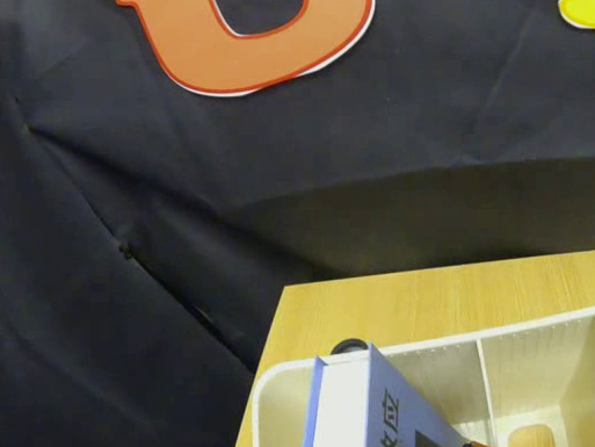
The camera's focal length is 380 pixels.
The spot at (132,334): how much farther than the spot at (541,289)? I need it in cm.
Estimated 24.5 cm.

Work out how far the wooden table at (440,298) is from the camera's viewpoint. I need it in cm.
47.0 cm from the camera.

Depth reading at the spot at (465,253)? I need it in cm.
About 48.1 cm.

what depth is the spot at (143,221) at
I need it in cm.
Around 61.1 cm.

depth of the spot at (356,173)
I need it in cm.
Its depth is about 44.1 cm.

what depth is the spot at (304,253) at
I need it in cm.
The spot at (304,253) sits about 56.8 cm away.

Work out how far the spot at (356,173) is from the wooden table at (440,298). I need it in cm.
Close to 22.7 cm.

